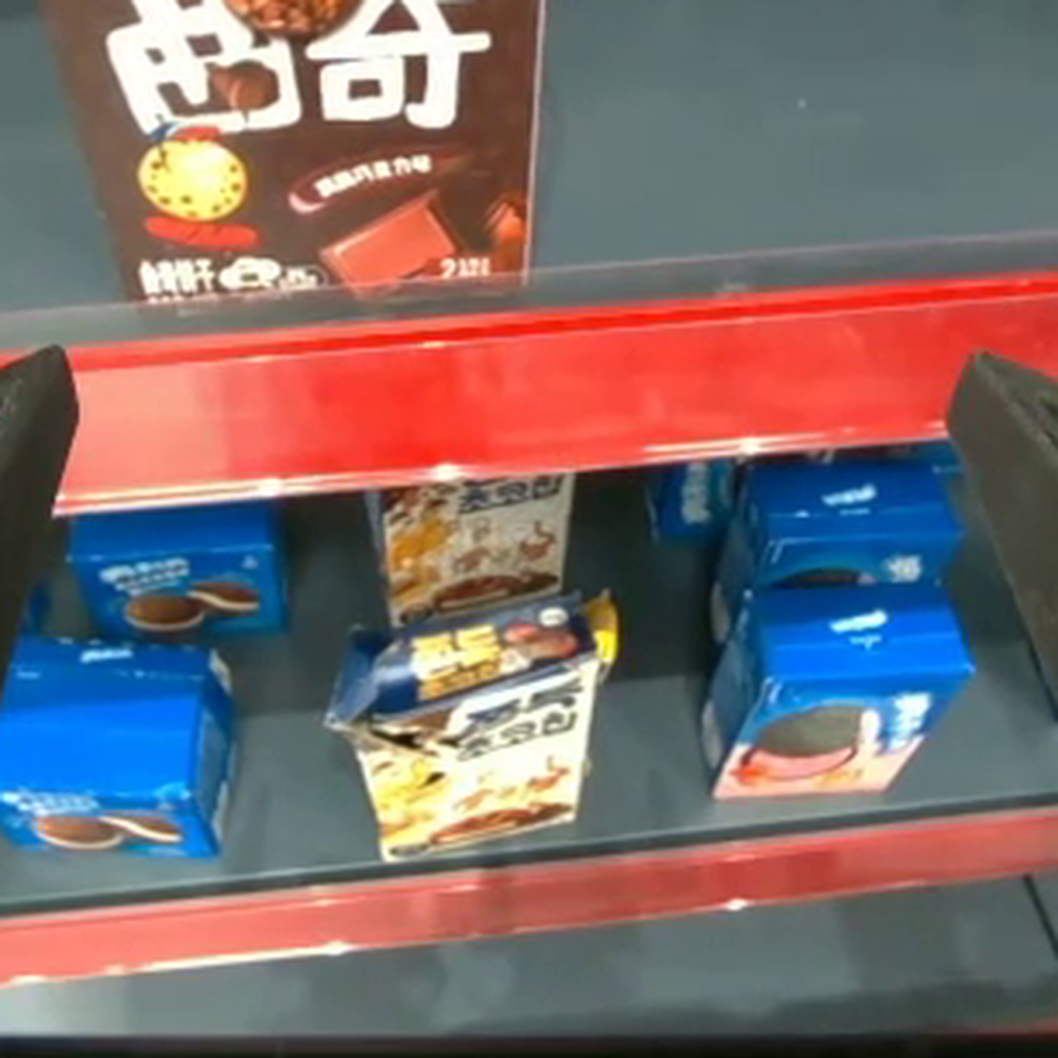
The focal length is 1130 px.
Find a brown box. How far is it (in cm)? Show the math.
Location: (287, 43)
Endpoints: (60, 60), (542, 60)
Size in pixels = 542 − 60 = 482 px
Physical size ≈ 9.0 cm
Distance = focal length × physical size / size in pixels = 1130 × 9.0 / 482 = 21.1 cm
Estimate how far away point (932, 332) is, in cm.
26.7
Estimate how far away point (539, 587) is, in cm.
60.5
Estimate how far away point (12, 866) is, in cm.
59.1
